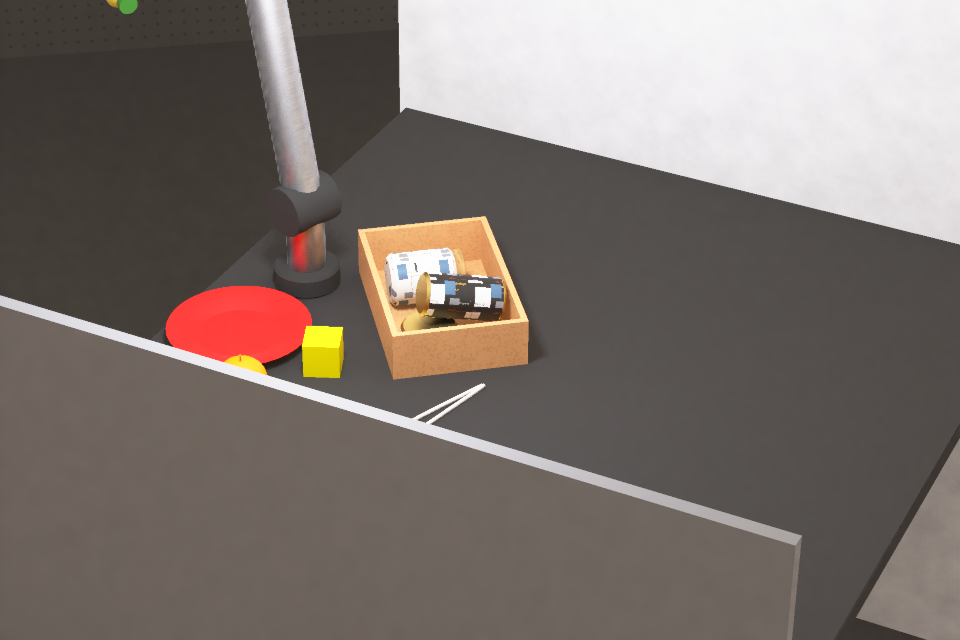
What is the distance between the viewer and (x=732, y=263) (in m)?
3.879

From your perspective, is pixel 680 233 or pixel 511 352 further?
pixel 680 233

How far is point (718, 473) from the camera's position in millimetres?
3426

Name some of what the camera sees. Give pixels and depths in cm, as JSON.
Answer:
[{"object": "jar", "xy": [414, 266], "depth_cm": 372.7}, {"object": "block", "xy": [322, 352], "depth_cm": 359.1}]

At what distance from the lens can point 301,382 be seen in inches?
141.90

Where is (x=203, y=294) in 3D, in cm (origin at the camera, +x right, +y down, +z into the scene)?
(-41.8, -3.9, 376.7)

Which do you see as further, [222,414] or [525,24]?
[525,24]

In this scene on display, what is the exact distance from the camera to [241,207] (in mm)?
5579

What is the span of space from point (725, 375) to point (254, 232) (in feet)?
6.794

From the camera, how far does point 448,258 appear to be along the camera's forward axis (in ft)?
12.269

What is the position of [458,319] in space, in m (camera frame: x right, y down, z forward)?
(-0.032, -0.001, 3.739)

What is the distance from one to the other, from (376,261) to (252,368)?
0.393 meters

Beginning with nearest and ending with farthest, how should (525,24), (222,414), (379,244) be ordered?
(222,414), (379,244), (525,24)

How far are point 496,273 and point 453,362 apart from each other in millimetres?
206

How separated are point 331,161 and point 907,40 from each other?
7.218 feet

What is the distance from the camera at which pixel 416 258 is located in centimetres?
373.5

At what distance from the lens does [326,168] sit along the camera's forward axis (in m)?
5.727

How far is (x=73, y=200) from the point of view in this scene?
18.380 feet
